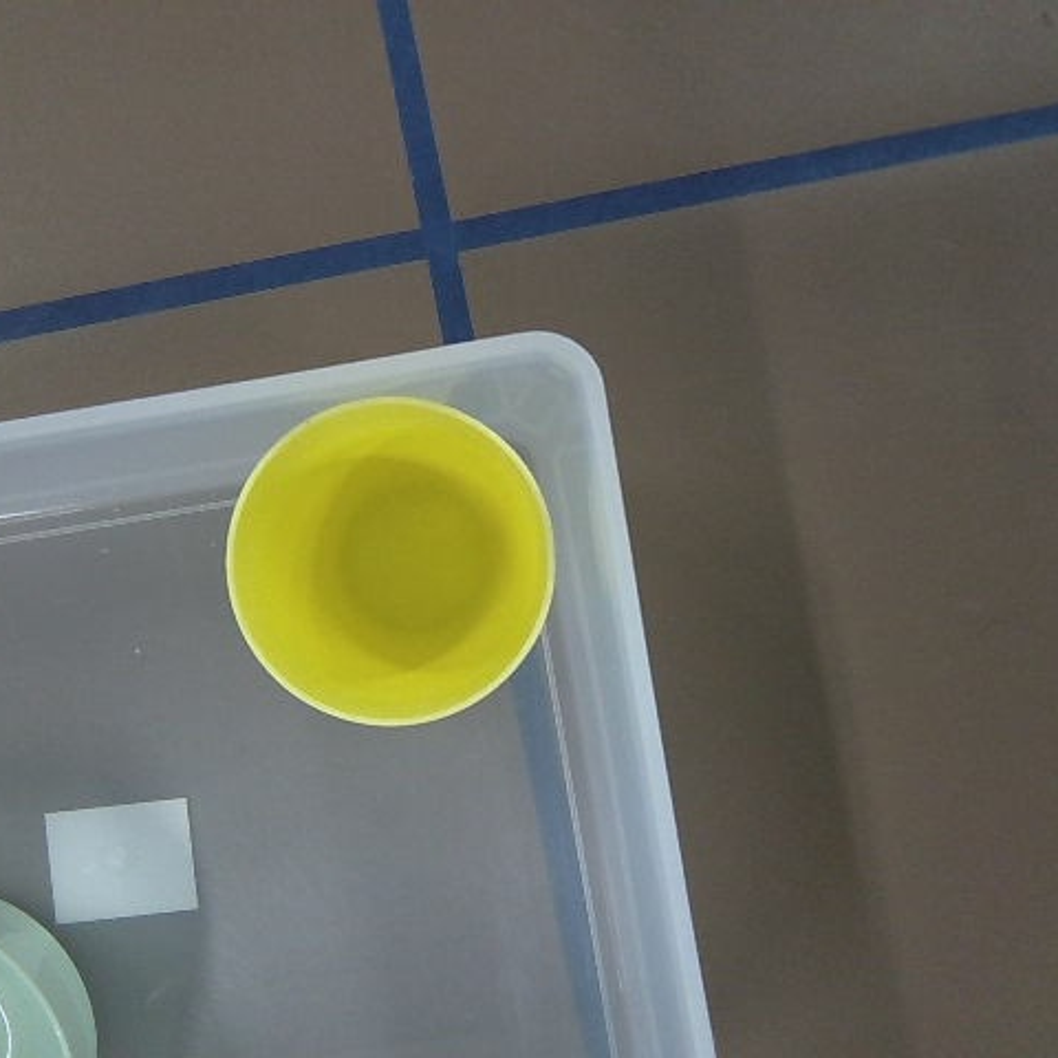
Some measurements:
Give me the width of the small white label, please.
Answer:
43mm
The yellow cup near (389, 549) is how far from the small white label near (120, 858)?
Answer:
129mm
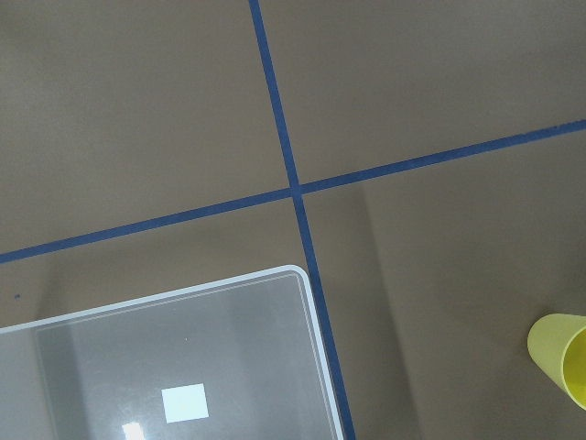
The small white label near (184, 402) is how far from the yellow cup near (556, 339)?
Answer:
359mm
